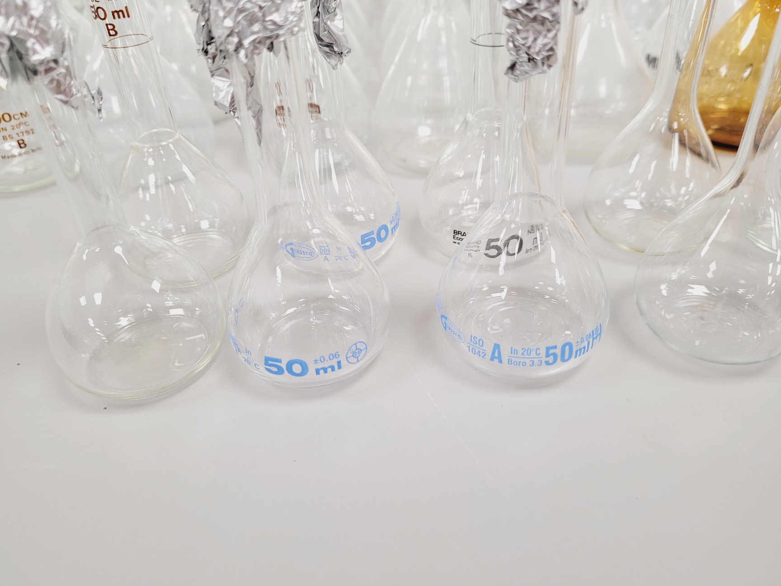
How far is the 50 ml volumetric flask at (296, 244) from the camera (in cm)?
14.4
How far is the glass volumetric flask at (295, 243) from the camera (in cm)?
14.4
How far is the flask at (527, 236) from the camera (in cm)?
13.9
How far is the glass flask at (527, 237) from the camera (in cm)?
13.9
